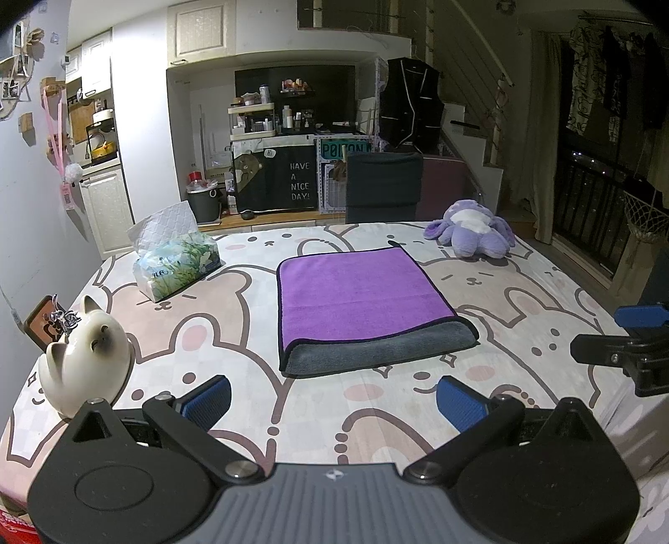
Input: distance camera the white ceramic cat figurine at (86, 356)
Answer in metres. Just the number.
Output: 0.31
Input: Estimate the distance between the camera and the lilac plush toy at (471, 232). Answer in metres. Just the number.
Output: 0.67
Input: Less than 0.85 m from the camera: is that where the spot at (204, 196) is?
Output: Nope.
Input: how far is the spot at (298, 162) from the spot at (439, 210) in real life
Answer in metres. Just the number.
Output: 1.09
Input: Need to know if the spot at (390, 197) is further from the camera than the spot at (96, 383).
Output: Yep.
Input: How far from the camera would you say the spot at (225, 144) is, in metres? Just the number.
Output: 2.23
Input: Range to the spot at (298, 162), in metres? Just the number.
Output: 2.11
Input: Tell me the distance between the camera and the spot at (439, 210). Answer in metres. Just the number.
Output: 2.15
